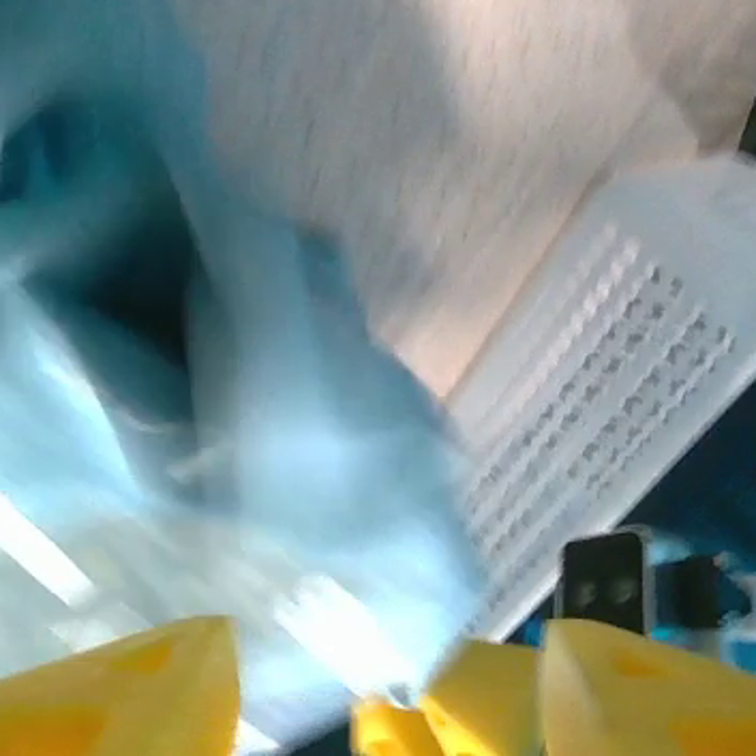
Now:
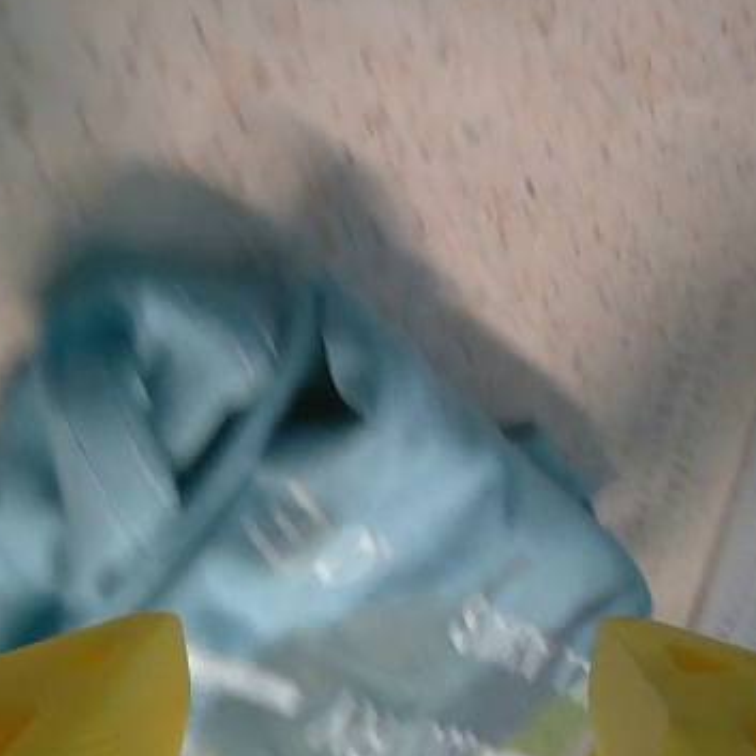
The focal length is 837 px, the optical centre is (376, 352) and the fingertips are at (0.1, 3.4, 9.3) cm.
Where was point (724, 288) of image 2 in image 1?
[539, 165]
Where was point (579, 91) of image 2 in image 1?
out of view
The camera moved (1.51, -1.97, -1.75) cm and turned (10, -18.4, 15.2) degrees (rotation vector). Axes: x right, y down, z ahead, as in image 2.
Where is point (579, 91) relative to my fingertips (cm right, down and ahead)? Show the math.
Same point in image 1: out of view, so can't triangulate
Depth ≈ 20.1 cm
Right of the camera = (x - centre x) * depth / focal length = (579 - 376) * 20.1 / 837 = 4.9 cm
Down from the camera = (y - centre y) * depth / focal length = (91 - 352) * 20.1 / 837 = -6.3 cm
From the fingertips = (right, down, depth) - fingertips = (4.9, -6.3, 20.1) - (0.1, 3.4, 9.3) = (4.8, -9.7, 10.8) cm
Would closing now pinch that exact spot? no
